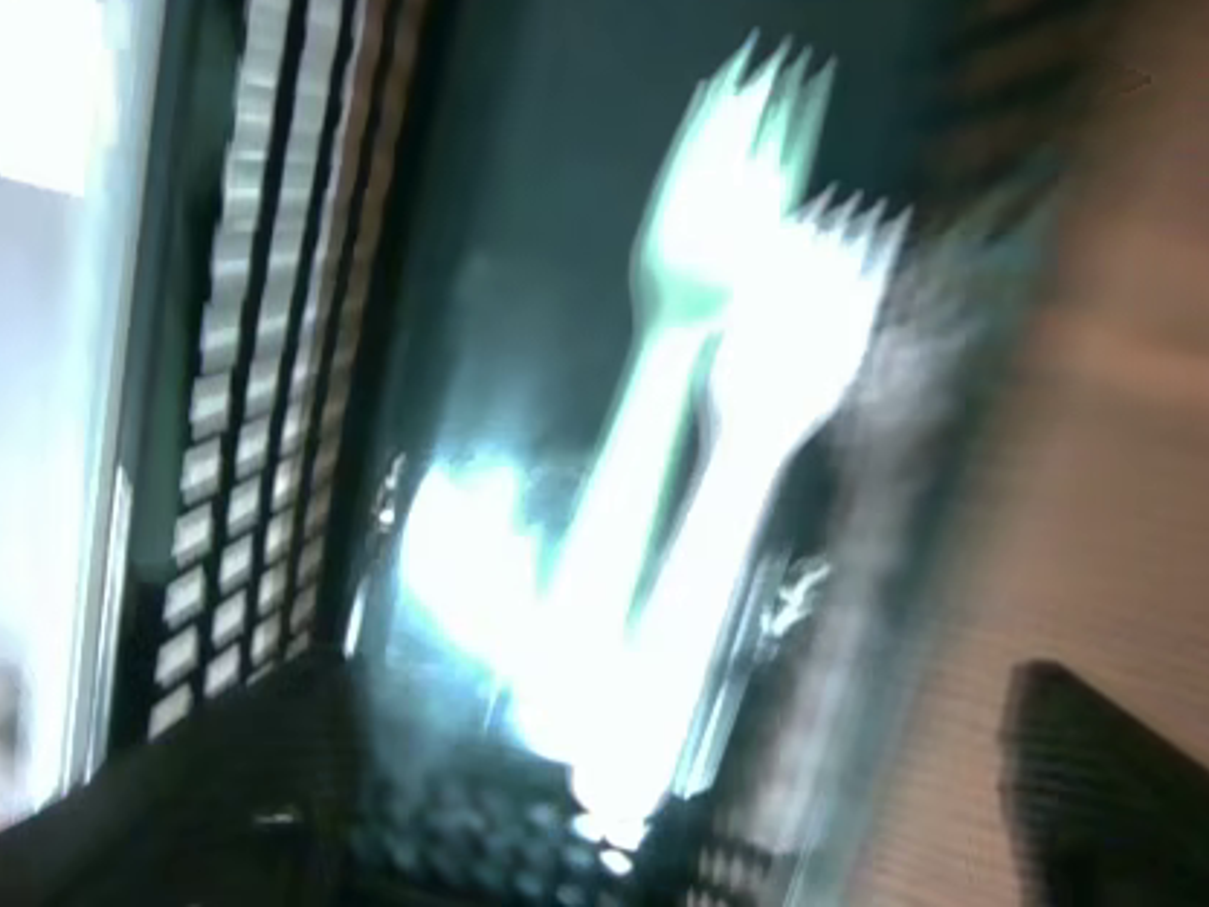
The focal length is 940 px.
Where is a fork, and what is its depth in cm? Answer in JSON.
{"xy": [798, 323], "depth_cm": 22.7}
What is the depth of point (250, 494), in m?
0.188
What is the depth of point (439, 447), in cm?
24.0
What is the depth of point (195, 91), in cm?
14.3
